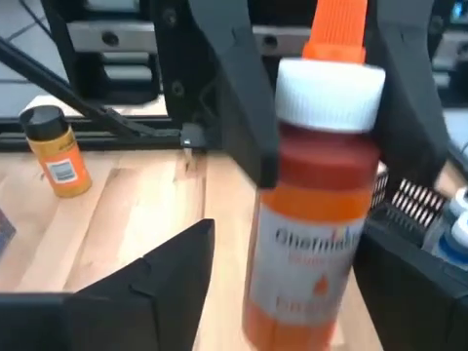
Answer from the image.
Is the end effector's horizontal position to the right of the black basket at (407, 208)?

no

What depth direction, closer to the camera or farther from it, takes the black basket at (407, 208) to the orange bottle at (311, 213)?

closer

To put the orange bottle at (311, 213) where the black basket at (407, 208) is, should it go right or left in the photo?

right

